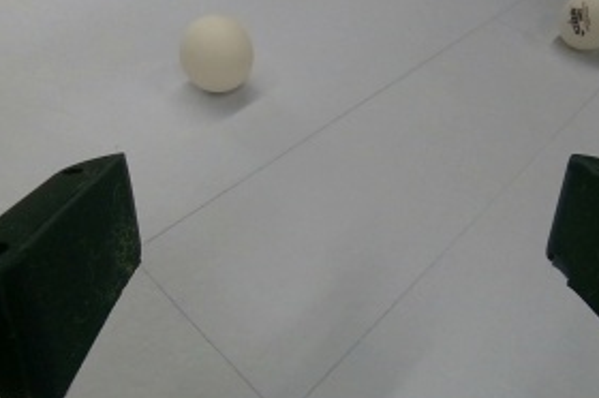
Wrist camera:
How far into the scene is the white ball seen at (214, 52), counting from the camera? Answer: I'd say 23.7 cm.
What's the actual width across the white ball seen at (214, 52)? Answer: Looks like 3.8 cm.
